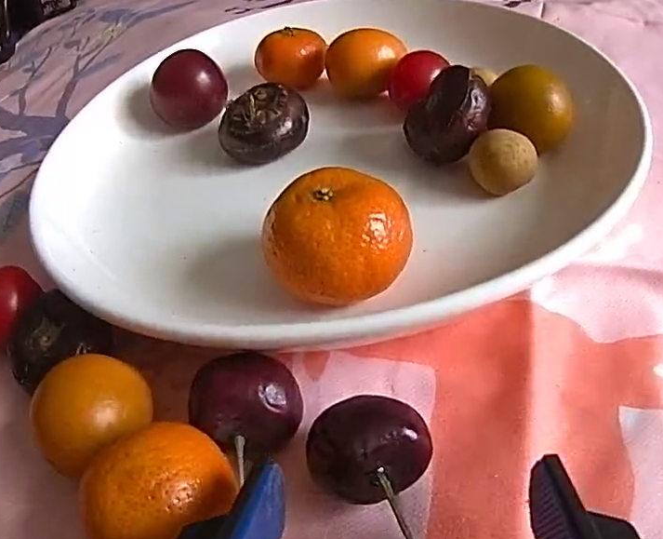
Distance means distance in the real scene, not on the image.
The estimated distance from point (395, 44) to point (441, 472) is 20.3 centimeters.
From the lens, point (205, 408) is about 14.4 centimeters away.
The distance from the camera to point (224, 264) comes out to 20.4 centimeters.
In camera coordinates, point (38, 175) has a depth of 22.3 centimeters.
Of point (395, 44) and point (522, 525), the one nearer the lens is point (522, 525).
